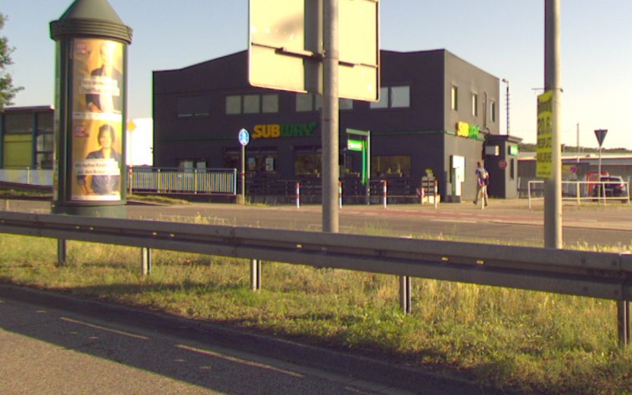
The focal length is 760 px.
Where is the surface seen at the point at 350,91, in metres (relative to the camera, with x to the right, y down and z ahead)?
(0.51, -1.49, 10.82)

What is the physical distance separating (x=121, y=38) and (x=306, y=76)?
8191mm

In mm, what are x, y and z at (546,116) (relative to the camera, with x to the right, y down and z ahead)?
(2517, -862, 7988)

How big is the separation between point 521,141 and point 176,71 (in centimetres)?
2057

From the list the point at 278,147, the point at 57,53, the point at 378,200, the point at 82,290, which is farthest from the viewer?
the point at 278,147

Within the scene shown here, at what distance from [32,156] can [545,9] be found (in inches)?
2063

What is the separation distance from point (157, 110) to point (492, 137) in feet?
63.9

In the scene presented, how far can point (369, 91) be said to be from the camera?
439 inches

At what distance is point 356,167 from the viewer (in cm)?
3860

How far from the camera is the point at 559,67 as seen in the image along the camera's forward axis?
7.87 metres

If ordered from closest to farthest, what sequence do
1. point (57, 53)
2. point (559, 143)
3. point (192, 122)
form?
point (559, 143) < point (57, 53) < point (192, 122)

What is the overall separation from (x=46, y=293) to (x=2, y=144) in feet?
171

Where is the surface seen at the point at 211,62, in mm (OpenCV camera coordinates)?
(-5742, -7323, 42745)

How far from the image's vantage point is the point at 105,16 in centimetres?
1694

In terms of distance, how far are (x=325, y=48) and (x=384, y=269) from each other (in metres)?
4.80

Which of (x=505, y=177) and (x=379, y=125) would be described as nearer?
(x=379, y=125)

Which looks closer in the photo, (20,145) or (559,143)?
(559,143)

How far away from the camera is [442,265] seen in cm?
573

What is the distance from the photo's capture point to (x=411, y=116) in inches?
1455

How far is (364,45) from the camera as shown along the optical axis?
11.1 metres

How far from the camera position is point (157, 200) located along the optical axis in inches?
1155

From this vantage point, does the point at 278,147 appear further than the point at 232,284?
Yes

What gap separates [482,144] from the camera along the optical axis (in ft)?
140
